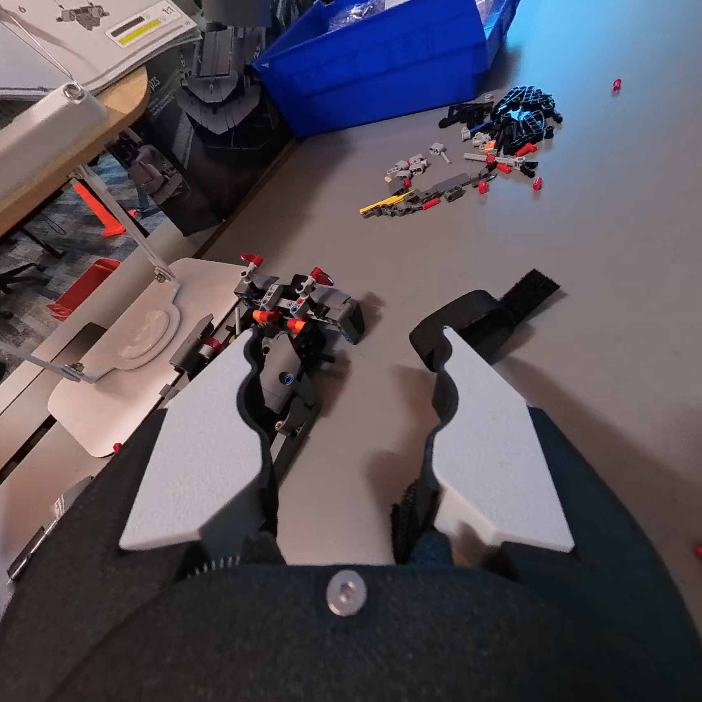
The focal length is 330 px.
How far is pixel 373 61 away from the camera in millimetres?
394

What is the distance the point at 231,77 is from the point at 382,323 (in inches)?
16.17

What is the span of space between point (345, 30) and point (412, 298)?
335 millimetres

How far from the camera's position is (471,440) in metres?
0.08

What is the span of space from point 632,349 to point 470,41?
1.162 ft

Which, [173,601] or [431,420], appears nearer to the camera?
[173,601]

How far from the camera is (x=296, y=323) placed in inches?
9.79

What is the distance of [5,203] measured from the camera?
0.22 metres

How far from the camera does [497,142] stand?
0.32 metres

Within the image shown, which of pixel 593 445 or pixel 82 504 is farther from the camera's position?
pixel 593 445

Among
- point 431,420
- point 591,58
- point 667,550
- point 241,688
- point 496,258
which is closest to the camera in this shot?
point 241,688

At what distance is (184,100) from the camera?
387 mm

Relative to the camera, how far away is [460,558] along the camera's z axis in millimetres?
68

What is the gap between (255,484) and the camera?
68 mm

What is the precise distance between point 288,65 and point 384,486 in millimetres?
508

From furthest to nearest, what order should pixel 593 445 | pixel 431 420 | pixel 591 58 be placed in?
1. pixel 591 58
2. pixel 431 420
3. pixel 593 445

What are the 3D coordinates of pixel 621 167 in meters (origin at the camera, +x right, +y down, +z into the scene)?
(0.203, -0.136, 0.255)

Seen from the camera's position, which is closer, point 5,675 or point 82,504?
point 5,675

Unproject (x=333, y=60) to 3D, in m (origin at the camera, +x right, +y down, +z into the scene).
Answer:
(-0.021, -0.343, 0.406)

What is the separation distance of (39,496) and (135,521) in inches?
13.00

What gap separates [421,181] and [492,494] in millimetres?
342

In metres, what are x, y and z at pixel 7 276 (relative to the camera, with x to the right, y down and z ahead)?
(-2.958, -0.634, 2.873)

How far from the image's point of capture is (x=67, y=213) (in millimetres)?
3848
